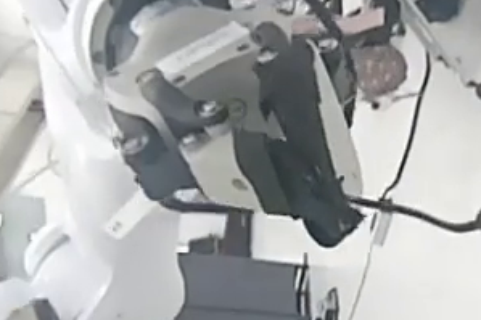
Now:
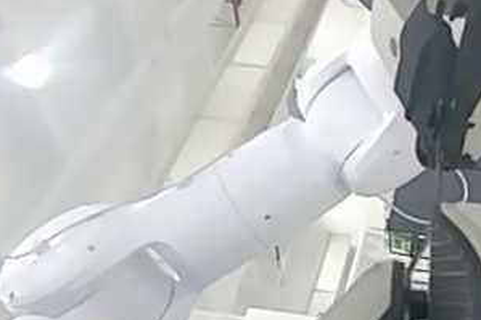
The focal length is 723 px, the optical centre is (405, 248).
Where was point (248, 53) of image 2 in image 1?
out of view
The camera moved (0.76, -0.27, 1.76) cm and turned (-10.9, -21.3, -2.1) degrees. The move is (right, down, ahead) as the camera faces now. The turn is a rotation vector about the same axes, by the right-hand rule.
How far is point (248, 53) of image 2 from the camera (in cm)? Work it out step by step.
Match in image 1: out of view, so can't triangulate
Depth: about 695.6 cm
